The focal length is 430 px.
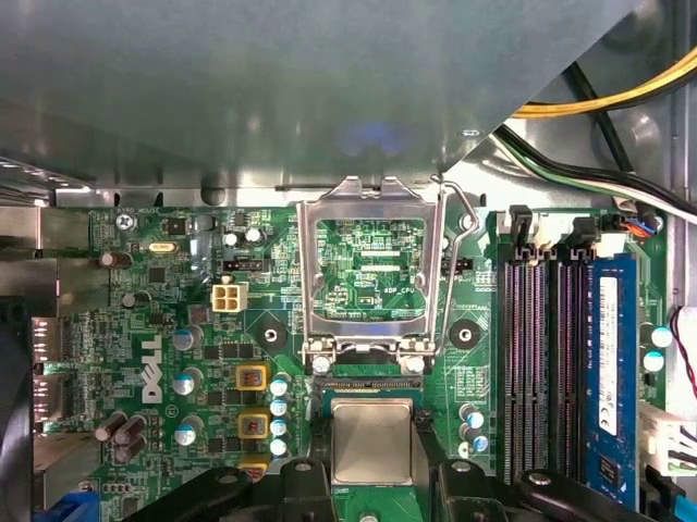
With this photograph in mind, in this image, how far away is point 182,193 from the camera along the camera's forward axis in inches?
6.68

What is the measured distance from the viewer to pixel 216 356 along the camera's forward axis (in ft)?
0.545

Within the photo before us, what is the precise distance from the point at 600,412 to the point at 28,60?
18.2 centimetres

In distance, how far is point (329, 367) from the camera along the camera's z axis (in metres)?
0.165

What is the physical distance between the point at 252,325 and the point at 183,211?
0.169ft

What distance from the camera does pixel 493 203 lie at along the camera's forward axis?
6.96 inches

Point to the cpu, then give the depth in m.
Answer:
[373,440], 0.158 m

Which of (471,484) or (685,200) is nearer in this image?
(471,484)

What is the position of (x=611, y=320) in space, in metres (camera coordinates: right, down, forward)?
(0.090, 0.018, 0.146)

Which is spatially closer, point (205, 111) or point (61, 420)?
point (205, 111)

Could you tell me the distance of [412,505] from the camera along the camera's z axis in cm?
16.7

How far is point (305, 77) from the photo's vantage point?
0.069 meters

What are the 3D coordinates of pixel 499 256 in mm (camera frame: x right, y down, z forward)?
(59, -4, 166)

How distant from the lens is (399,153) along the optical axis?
0.119 meters

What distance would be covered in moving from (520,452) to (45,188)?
21.0cm

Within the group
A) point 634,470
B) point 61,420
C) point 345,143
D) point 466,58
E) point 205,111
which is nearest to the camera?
point 466,58

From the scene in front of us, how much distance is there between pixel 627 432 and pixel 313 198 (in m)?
0.136

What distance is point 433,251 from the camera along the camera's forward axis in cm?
14.4
